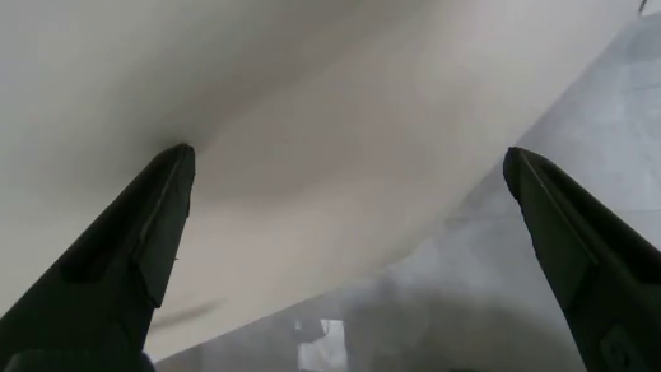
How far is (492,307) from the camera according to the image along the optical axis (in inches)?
25.25

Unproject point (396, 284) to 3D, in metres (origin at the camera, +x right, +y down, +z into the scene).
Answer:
(0.113, 0.169, 0.724)

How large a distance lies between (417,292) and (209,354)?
0.57m

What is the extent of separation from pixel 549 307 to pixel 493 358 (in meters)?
0.12

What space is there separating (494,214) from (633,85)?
0.25m

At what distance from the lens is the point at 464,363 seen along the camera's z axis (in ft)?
2.18

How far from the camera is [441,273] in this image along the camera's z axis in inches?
26.86

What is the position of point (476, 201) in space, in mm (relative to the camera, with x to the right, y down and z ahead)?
(229, 25, 658)

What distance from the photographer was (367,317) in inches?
29.77

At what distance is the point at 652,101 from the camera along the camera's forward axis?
1.768 ft

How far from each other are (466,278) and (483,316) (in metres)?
0.06

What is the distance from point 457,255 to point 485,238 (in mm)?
51

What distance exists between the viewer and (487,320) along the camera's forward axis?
2.116 feet

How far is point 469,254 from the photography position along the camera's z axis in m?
0.66

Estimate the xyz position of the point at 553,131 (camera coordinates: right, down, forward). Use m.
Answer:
(0.321, -0.078, 0.600)

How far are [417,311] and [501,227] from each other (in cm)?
19.9

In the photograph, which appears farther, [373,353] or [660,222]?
[373,353]

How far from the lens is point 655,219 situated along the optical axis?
541 mm

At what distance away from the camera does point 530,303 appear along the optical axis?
2.011ft
